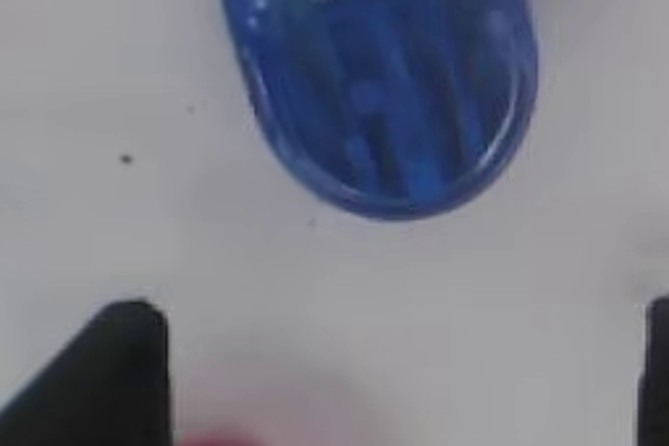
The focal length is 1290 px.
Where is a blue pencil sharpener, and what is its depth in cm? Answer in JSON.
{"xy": [379, 22], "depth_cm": 15.4}
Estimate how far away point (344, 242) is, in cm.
18.3
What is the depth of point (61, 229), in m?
0.179
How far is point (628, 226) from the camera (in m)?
0.185
